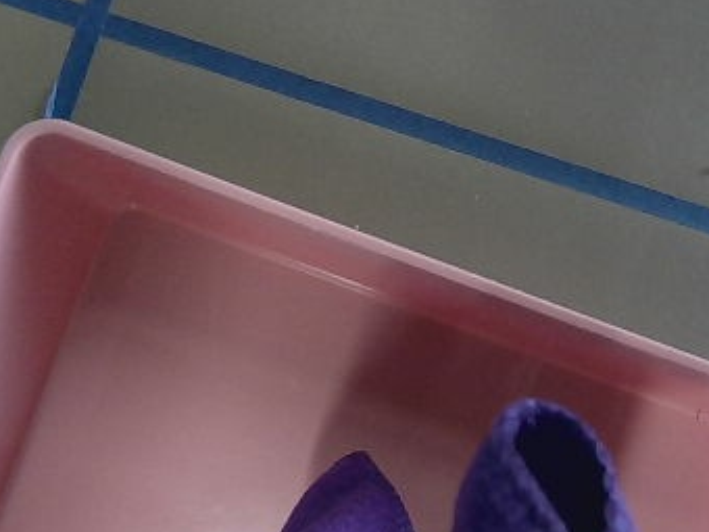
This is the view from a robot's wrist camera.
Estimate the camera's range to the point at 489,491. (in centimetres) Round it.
15 centimetres.
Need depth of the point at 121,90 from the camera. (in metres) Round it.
0.39 metres.
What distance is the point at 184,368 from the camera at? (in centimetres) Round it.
38 centimetres.
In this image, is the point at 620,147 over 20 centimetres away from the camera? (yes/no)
Yes.
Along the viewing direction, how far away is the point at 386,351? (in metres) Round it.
0.39 metres.
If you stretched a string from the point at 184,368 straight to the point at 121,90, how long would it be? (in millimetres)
115 millimetres.
